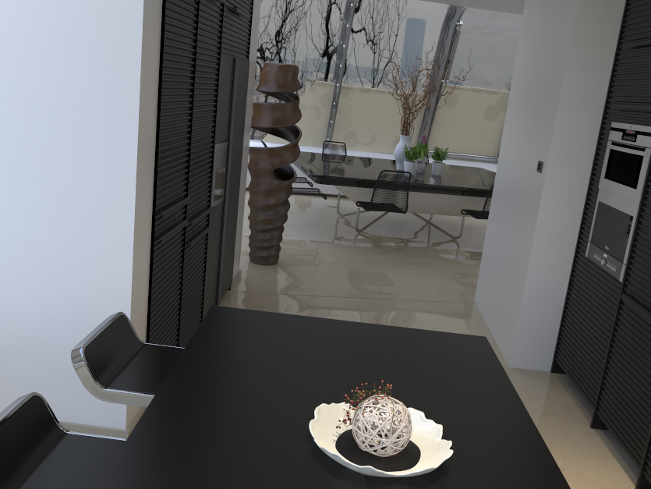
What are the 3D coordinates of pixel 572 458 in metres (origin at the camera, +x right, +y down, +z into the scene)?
(1.24, 1.08, 3.46)

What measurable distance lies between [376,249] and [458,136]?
4.55 m

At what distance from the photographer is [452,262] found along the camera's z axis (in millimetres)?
7435

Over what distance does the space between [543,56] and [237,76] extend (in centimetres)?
209

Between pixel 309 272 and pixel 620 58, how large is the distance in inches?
128

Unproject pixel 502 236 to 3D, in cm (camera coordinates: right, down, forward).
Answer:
(135, -6, 528)

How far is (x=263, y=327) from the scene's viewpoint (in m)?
2.35

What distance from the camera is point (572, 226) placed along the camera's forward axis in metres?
4.38

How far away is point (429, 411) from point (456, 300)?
4248 millimetres

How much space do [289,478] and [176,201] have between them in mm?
2353

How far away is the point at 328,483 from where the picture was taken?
4.79ft

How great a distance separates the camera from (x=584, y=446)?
3.60m

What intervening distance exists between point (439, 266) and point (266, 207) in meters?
2.03

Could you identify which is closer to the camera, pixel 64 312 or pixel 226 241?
pixel 64 312

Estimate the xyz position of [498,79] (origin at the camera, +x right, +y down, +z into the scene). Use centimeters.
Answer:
(277, -265, 1117)

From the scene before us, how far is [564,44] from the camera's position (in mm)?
4252

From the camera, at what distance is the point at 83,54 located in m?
2.79

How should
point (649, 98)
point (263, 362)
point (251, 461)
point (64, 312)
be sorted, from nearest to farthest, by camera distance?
point (251, 461), point (263, 362), point (64, 312), point (649, 98)

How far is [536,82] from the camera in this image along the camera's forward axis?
15.8 feet

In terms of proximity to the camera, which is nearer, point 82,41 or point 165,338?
point 82,41

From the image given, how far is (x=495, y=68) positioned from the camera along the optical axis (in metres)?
11.1

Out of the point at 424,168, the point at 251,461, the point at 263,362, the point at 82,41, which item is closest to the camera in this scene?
the point at 251,461
